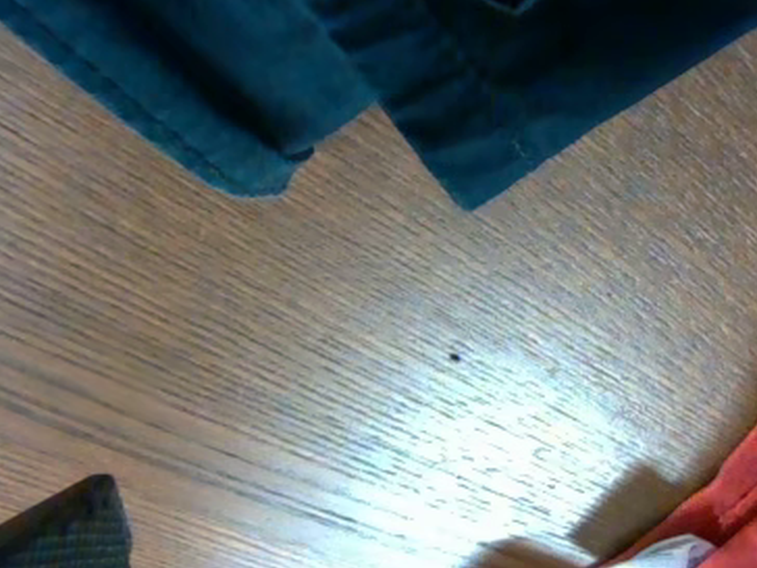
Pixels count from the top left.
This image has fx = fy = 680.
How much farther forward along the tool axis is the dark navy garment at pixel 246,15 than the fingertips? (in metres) Close to 0.025 metres.
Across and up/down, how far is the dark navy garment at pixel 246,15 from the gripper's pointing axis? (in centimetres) The gripper should go 2.8 centimetres to the left and 6.3 centimetres up.
